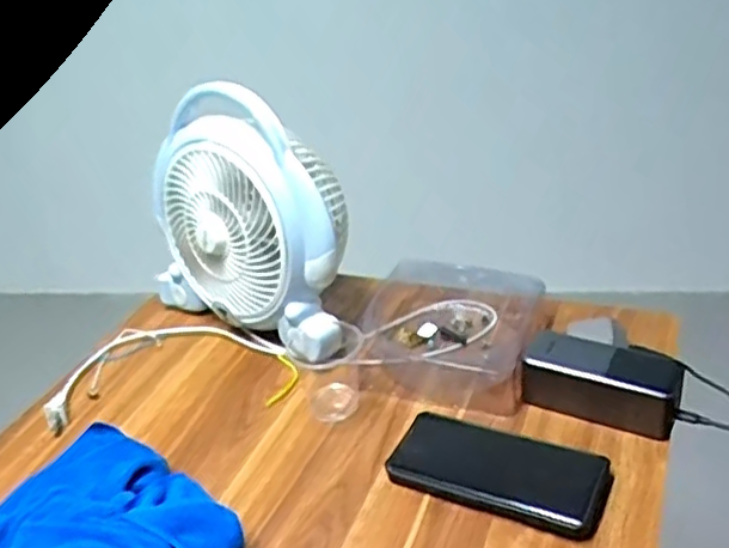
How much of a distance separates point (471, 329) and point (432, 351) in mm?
69

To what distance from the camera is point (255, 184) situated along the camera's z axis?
0.74 meters

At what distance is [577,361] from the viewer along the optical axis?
2.142ft

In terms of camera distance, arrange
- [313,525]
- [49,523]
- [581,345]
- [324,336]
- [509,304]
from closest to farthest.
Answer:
[49,523], [313,525], [581,345], [324,336], [509,304]

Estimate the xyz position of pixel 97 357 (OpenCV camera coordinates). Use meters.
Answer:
(-0.296, 0.092, 0.835)

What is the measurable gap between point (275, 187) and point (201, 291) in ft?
0.63

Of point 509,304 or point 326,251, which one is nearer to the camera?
point 326,251

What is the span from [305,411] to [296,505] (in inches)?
4.05

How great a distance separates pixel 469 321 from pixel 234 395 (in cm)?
26.3

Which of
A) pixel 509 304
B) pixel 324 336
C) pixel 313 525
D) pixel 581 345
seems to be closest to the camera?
pixel 313 525

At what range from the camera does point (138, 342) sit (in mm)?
848

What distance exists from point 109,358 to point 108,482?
0.26 metres

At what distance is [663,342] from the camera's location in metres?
0.76

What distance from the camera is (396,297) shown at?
0.92m

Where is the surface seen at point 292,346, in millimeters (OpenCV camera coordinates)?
(-75, 75, 777)

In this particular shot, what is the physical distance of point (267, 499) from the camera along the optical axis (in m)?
0.62

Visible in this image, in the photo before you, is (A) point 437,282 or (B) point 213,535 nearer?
(B) point 213,535

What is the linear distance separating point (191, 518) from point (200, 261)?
0.35 meters

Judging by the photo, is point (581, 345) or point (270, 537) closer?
point (270, 537)

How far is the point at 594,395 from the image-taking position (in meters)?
0.66

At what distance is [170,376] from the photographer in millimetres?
796

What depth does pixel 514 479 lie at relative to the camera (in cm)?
59.2

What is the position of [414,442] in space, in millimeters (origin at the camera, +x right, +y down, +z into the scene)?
(43, 145, 649)
